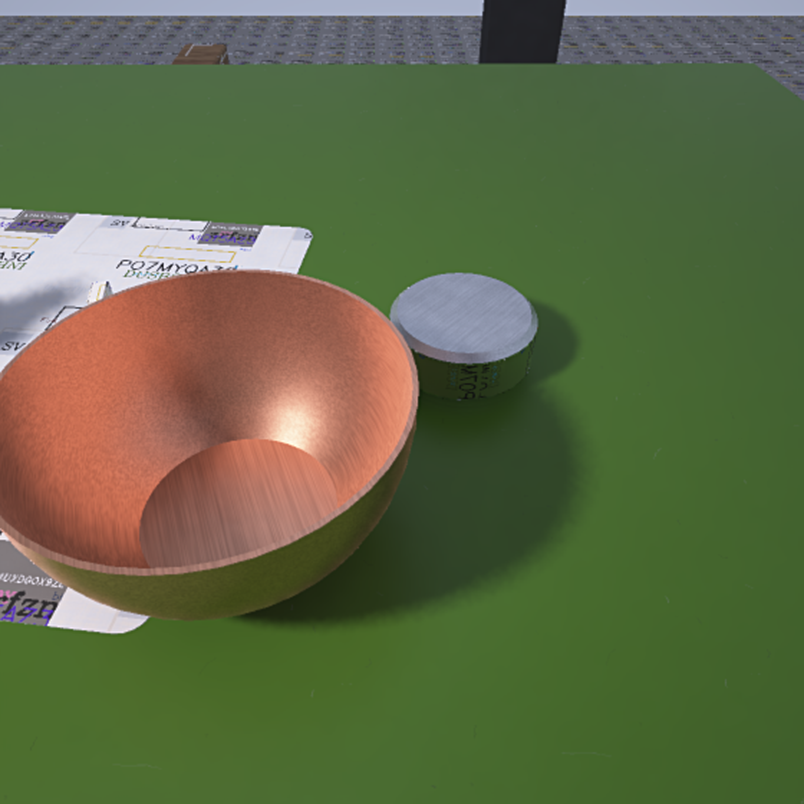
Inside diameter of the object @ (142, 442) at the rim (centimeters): 16.1 centimeters
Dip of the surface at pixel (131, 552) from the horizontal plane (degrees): 48°
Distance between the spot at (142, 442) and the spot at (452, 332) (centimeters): 17.0 centimeters
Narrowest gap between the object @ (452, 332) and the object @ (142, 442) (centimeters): 4.6 centimeters
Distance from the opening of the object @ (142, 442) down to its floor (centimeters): 8.0 centimeters
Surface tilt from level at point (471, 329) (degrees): 0°
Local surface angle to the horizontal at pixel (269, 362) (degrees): 63°
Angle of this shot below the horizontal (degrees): 44°
